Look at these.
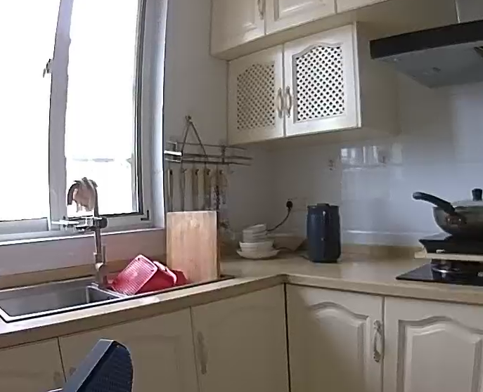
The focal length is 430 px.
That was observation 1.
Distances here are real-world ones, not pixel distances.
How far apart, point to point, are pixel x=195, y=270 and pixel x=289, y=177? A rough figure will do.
88 centimeters.
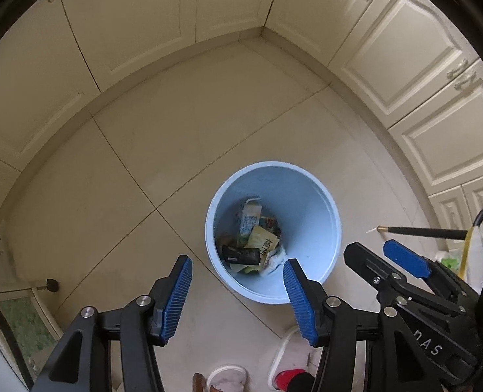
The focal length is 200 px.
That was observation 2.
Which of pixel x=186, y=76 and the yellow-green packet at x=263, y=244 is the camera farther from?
Pixel x=186, y=76.
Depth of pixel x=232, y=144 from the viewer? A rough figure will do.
58 centimeters.
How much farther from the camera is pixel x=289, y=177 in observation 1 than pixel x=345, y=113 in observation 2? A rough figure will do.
160 centimeters.
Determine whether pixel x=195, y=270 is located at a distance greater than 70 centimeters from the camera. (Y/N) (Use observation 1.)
Y.
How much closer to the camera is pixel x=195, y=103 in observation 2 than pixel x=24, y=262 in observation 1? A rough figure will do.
82 centimeters.
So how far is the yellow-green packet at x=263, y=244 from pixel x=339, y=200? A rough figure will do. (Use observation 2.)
31 centimeters.
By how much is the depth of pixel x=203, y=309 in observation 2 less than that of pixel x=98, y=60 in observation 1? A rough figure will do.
142 centimeters.
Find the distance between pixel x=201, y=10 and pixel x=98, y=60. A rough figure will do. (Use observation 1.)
59 centimeters.
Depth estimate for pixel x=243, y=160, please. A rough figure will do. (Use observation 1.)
223 centimeters.
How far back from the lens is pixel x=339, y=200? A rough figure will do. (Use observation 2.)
60 centimeters.
